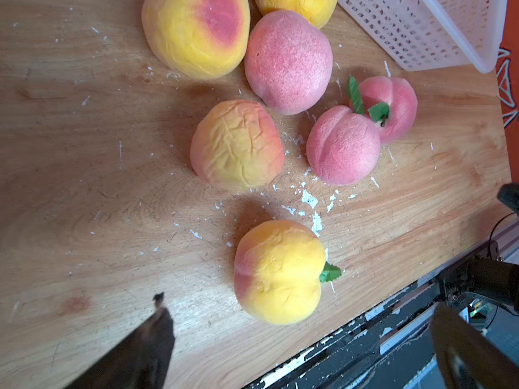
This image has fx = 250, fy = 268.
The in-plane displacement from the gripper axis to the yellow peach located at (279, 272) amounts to 11 millimetres left and 49 millimetres down.
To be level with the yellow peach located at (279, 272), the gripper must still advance 70 millimetres.
